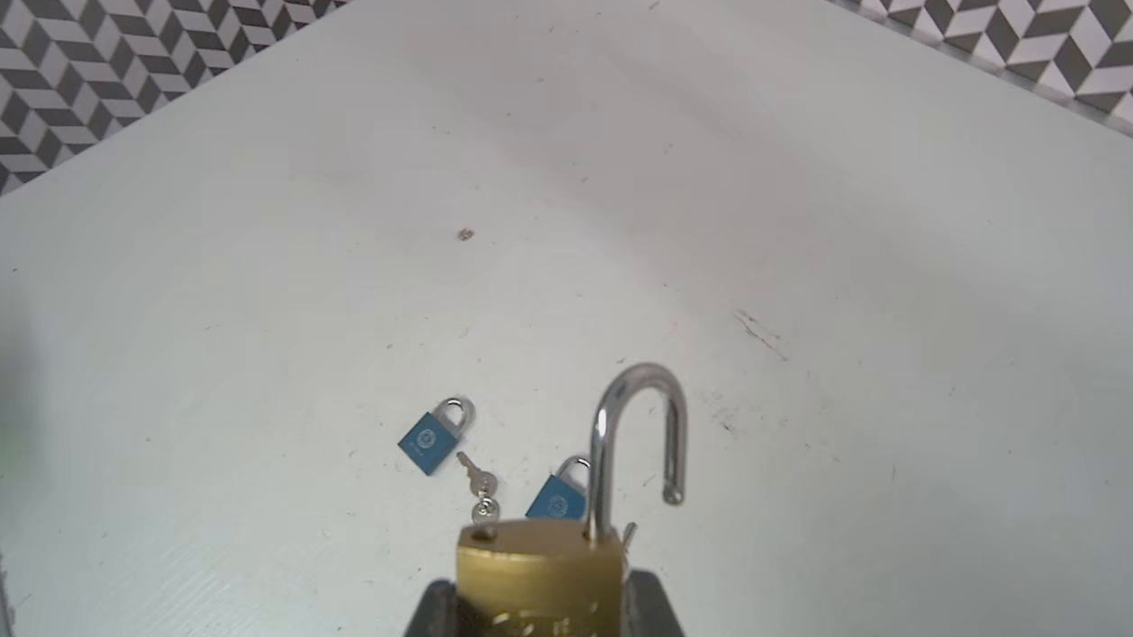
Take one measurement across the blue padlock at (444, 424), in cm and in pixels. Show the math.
Physical size ≈ 4.5 cm
Edges: (413, 460), (467, 399)
Size in pixels = √((467 − 413)² + (460 − 399)²) = 81 px
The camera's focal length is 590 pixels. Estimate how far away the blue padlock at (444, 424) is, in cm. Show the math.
Depth = focal length × physical size ÷ size in pixels = 590 × 4.5 ÷ 81 = 32.8 cm
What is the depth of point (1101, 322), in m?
0.335
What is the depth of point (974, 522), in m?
0.287
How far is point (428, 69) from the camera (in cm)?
53.1
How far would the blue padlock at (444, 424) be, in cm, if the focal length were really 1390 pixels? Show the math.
Depth = focal length × physical size ÷ size in pixels = 1390 × 4.5 ÷ 81 = 77.2 cm
